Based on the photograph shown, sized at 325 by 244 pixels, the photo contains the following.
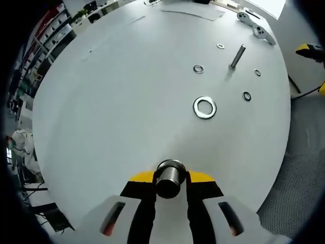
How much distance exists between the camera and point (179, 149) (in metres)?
0.142

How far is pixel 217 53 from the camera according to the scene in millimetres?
179

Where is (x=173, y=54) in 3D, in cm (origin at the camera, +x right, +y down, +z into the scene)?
(2.1, -13.7, 18.8)

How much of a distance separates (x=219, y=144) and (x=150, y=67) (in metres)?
0.177

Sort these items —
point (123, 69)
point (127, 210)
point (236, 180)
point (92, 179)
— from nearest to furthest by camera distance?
point (127, 210)
point (236, 180)
point (92, 179)
point (123, 69)

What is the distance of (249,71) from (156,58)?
20.0cm

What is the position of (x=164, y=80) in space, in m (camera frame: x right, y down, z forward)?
(0.003, -0.070, 0.173)

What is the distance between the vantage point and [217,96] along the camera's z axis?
154mm

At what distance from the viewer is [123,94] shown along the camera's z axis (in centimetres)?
17.6

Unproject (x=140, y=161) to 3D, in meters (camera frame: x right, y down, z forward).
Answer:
(-0.031, 0.056, 0.145)

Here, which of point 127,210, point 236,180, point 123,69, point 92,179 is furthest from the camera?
point 123,69

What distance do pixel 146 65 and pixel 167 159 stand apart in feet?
0.550

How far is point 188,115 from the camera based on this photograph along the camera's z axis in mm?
153

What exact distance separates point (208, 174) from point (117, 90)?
203mm

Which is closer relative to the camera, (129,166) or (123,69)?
(129,166)

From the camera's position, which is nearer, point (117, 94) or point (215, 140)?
point (215, 140)

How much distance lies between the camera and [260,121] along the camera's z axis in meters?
0.133

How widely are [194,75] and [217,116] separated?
0.080m

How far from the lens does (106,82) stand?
0.191 meters

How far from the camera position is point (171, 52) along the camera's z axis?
19.0 cm

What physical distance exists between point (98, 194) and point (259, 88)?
371mm

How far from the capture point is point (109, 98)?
0.589 feet

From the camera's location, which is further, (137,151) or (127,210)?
(137,151)
